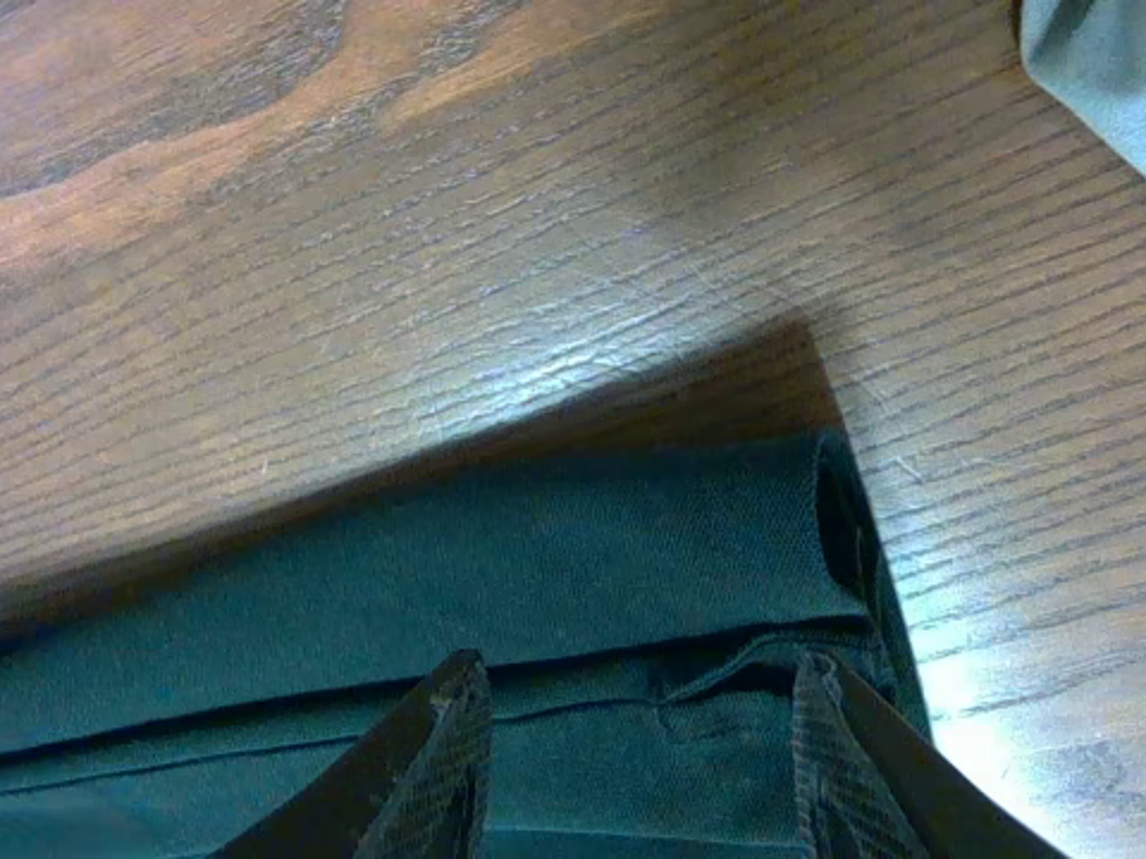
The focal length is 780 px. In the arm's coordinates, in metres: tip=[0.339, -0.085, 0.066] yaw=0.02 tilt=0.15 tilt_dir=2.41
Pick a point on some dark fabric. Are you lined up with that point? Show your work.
Dark fabric: pixel (638, 576)
Where the gripper would land: (677, 500)
Gap right in the image ~ -0.007 m
Gap up in the image ~ -0.017 m
Image right, in the arm's axes = (cos(yaw), sin(yaw)) = (cos(0.02), sin(0.02)) = (1.000, 0.020)
Image up, in the arm's axes = (-sin(yaw), cos(yaw)) = (-0.020, 1.000)
Move = gap right * image right + gap up * image up = -0.007 * (1.000, 0.020) + (-0.017) * (-0.020, 1.000) = (-0.007, -0.017) m
Goal = tip + move = (0.339, -0.085) + (-0.007, -0.017) = (0.332, -0.102) m
Length of the move = sqrt((-0.007)**2 + (-0.017)**2) = 0.018 m
Lined up (within 0.02 m)? 0.018 < 0.02, so yes
